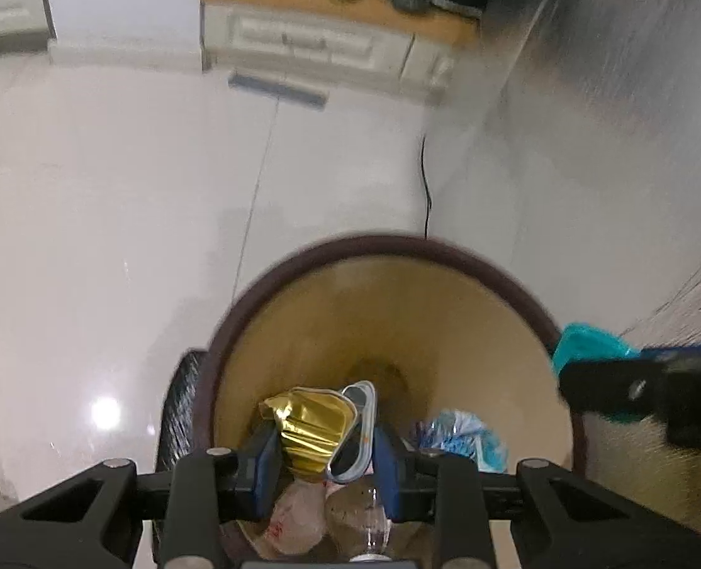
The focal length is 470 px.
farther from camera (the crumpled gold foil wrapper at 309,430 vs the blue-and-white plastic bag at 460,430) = blue-and-white plastic bag
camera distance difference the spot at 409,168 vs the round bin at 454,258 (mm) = 752
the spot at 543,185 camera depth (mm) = 537
